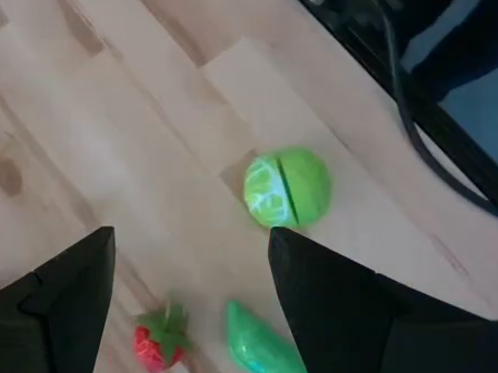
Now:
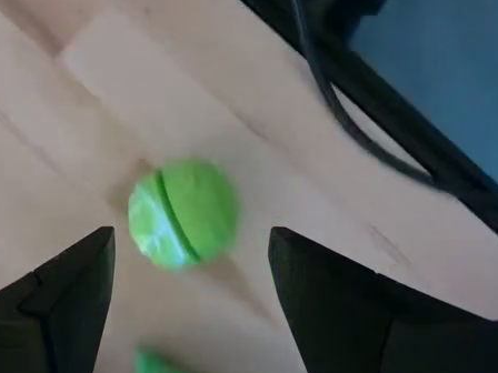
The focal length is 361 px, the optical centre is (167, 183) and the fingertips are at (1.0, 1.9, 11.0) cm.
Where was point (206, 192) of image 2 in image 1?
[313, 172]
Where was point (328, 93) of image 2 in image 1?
[410, 128]
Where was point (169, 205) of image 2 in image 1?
[283, 175]
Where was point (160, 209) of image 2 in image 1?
[277, 174]
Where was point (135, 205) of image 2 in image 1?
[254, 171]
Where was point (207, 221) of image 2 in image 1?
[311, 193]
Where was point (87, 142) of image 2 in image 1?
[214, 132]
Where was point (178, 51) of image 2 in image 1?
[292, 78]
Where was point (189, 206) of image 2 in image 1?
[300, 177]
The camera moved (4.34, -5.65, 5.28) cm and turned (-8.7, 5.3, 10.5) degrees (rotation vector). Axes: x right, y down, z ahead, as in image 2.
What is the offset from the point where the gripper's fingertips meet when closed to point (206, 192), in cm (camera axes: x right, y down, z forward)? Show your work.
Same point in image 1: (313, 172)
Lens distortion: small
Corrected for the turn = (313, 172) rotated by (8.7, -5.3, -10.5) degrees = (269, 95)
Shift in y = 95 - 192 = -97 px
Pixels from centre = 95 - 183 = -88 px
Depth = (focal length * move down - pixels from centre * move ahead) / shift = (361 * (-5.65) - (-88) * 5.28) / (-97) = (-2039.65 - (-464.64)) / (-97) = -1575.01 / (-97) = 16.2 cm
Right of the camera = (x - centre x) * depth / focal length = (206 - 167) * 16.2 / 361 = 1.8 cm
Down from the camera = (y - centre y) * depth / focal length = (192 - 183) * 16.2 / 361 = 0.4 cm
Offset = (right, down, depth) - fingertips = (1.8, 0.4, 16.2) - (1.0, 1.9, 11.0) = (0.8, -1.5, 5.2) cm
Would the fingertips close on that exact spot? no
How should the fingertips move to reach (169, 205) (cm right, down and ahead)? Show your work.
Same point in image 1: (283, 175)
Lens distortion: small
Corrected for the turn = (283, 175) rotated by (8.7, -5.3, -10.5) degrees = (241, 103)
Shift in y = 103 - 205 = -102 px
Pixels from centre = 103 - 183 = -80 px
Depth = (focal length * move down - pixels from centre * move ahead) / shift = (361 * (-5.65) - (-80) * 5.28) / (-102) = (-2039.65 - (-422.4)) / (-102) = -1617.25 / (-102) = 15.9 cm
Right of the camera = (x - centre x) * depth / focal length = (169 - 167) * 15.9 / 361 = 0.1 cm
Down from the camera = (y - centre y) * depth / focal length = (205 - 183) * 15.9 / 361 = 1.0 cm
Offset = (right, down, depth) - fingertips = (0.1, 1.0, 15.9) - (1.0, 1.9, 11.0) = (-0.9, -0.9, 4.9) cm
Would the fingertips close on that exact spot? no
